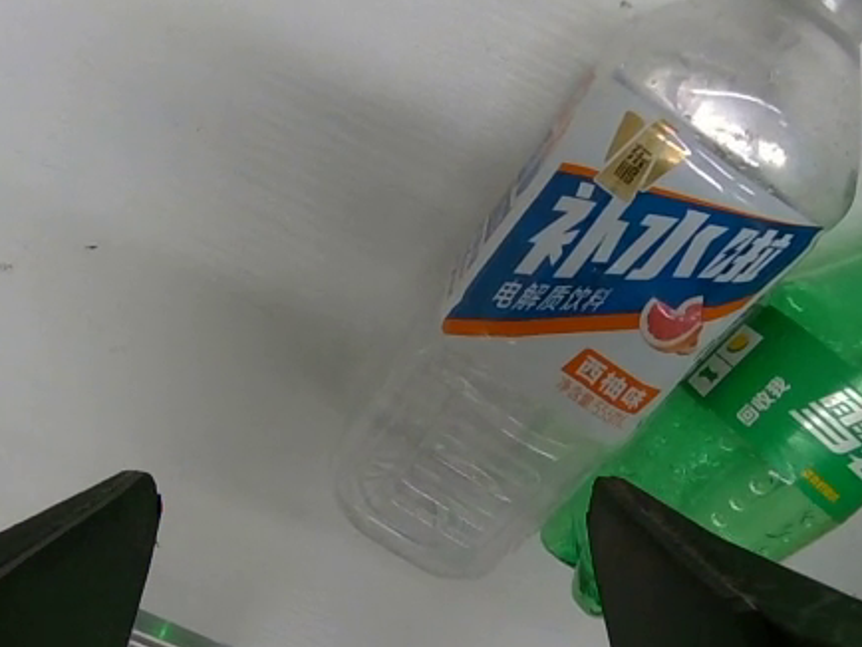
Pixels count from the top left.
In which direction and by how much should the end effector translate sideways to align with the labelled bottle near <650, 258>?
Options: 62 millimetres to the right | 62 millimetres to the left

62 millimetres to the right

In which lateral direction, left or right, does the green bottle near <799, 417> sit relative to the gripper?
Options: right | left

right

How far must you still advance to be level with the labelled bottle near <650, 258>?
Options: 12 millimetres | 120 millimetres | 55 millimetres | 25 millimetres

55 millimetres

